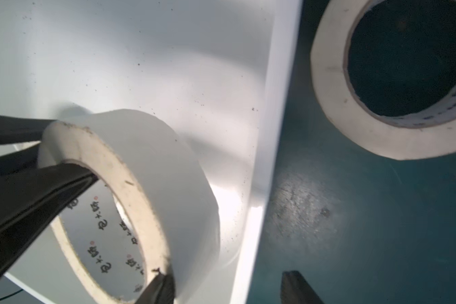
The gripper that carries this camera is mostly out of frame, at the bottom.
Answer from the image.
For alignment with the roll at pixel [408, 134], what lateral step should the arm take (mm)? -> For the roll at pixel [408, 134]: 115 mm to the right.
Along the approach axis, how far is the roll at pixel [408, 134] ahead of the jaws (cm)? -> The roll at pixel [408, 134] is 7 cm ahead.
